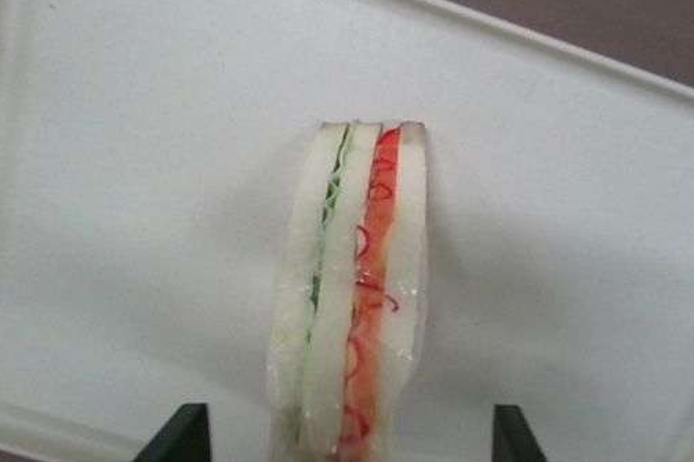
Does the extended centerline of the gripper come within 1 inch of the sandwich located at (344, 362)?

yes

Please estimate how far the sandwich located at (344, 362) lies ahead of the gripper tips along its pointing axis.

1.1 centimeters

